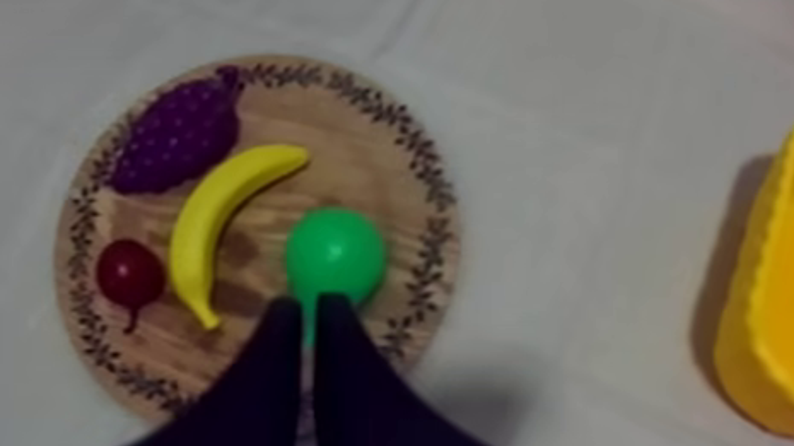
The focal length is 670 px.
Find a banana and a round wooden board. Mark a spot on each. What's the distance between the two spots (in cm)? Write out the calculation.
Banana: at (268, 163), depth ≈ 47.9 cm
Round wooden board: at (311, 106), depth ≈ 52.3 cm
Difference in the image plane ≈ 5.5 cm
Depth difference = 52.3 − 47.9 = 4.4 cm
Distance = √(difference in the image plane² + depth difference²) = √(5.5² + 4.4²) = 7.0 cm
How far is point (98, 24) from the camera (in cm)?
59.5
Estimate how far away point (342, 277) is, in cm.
41.8
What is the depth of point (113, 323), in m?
0.46
